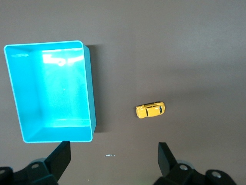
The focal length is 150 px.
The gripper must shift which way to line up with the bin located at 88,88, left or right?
I'd say left.
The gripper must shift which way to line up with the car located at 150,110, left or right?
I'd say right.
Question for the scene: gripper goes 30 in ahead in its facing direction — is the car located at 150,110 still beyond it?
No.
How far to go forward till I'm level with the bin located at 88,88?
About 324 mm along the axis.
